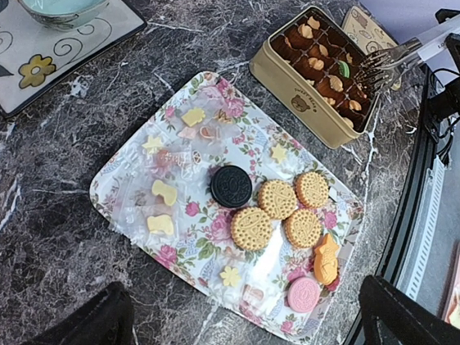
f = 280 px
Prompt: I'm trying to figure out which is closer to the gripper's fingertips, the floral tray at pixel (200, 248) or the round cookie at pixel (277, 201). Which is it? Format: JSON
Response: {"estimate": "floral tray"}

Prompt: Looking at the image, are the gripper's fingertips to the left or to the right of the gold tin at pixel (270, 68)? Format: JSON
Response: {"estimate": "left"}

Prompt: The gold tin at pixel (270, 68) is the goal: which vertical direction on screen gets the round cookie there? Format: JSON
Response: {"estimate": "up"}

